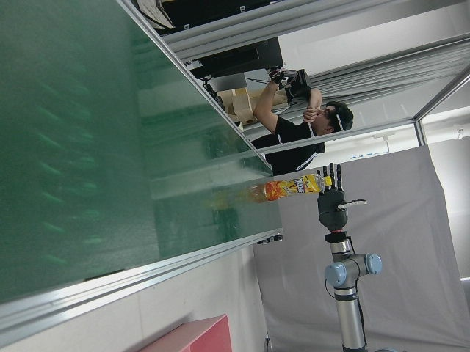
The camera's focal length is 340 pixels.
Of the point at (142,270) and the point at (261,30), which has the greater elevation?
The point at (261,30).
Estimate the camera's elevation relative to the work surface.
143 millimetres.
